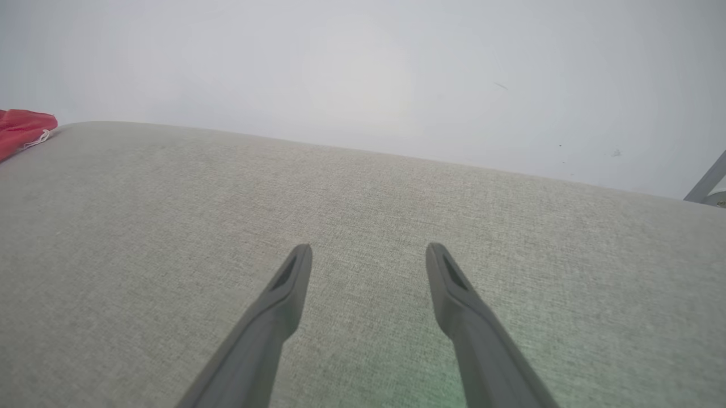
Tell me the distance between the camera and the surface at <476, 161>. Somewhere near 0.406 meters.
From where this photo was taken, how far away is the surface at <508, 202>? Approximately 0.208 meters.
I want to know how far the surface at <423, 171> is from the camera. It's about 0.248 meters away.
Please give distance of the surface at <508, 202> from the surface at <423, 171>. It's about 0.073 meters.
Which object, the surface at <75, 83> or the surface at <336, 58>, has more distance to the camera? It's the surface at <75, 83>.
Quick check: how far is the surface at <476, 161> from the surface at <454, 297>? Roughly 0.366 meters in a straight line.
Next, the distance between the surface at <75, 83> and the surface at <216, 161>. Roughly 0.670 meters in a straight line.
Which of the surface at <454, 297> and the surface at <216, 161> is at the front, depth-wise? The surface at <454, 297> sits closer.
